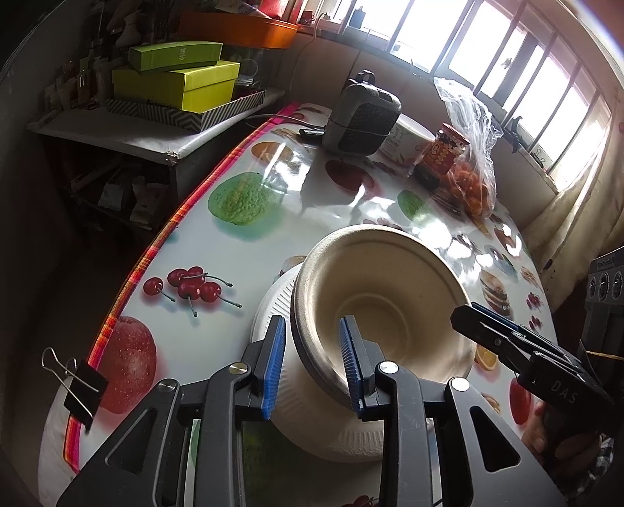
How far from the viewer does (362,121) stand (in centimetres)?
31.6

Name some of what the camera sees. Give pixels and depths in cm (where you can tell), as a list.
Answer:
- grey heater [363,113]: 30.2 cm
- red-labelled jar [441,152]: 37.1 cm
- binder clip [78,386]
- fruit-print table [242,250]: 21.6 cm

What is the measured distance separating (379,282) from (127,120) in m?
0.526

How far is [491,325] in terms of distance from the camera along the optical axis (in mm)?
118

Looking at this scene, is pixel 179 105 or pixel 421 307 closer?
pixel 421 307

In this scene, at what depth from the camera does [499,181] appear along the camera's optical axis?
0.583 metres

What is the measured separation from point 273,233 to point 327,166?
0.562ft

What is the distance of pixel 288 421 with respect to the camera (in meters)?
0.128

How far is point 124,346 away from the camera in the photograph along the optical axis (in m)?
0.135

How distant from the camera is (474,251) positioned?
0.353 metres

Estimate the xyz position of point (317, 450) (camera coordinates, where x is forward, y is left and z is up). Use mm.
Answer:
(121, -4, -123)

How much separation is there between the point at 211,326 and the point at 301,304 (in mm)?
88

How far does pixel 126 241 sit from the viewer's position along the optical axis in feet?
2.202

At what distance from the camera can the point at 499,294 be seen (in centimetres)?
31.2

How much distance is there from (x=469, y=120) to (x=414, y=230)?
334 mm

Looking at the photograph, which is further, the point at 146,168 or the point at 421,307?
the point at 146,168

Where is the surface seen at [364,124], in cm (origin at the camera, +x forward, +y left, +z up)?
(32.4, -8.4, 21.3)

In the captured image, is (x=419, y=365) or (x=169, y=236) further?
(x=169, y=236)
